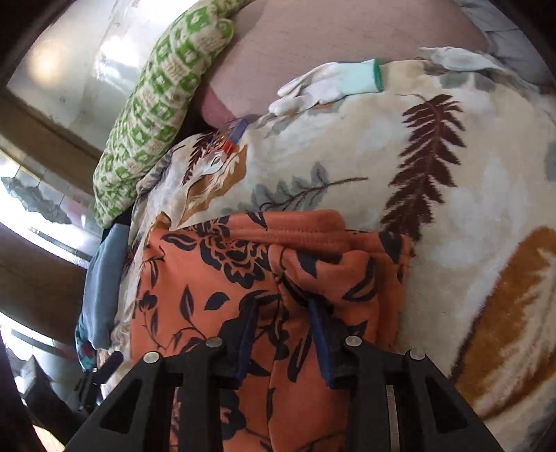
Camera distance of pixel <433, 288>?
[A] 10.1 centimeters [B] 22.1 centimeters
[A] 10.1 centimeters
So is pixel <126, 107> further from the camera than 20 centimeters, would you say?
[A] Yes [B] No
[A] Yes
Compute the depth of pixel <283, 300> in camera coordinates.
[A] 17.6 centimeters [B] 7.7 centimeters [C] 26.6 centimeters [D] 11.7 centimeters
[D] 11.7 centimeters
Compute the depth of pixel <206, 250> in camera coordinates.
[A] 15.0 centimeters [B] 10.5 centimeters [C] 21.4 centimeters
[A] 15.0 centimeters
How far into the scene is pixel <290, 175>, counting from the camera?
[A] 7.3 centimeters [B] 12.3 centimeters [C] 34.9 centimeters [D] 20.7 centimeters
[D] 20.7 centimeters
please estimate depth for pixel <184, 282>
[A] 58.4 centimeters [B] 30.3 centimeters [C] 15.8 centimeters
[C] 15.8 centimeters
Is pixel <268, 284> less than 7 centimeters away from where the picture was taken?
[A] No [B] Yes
[A] No
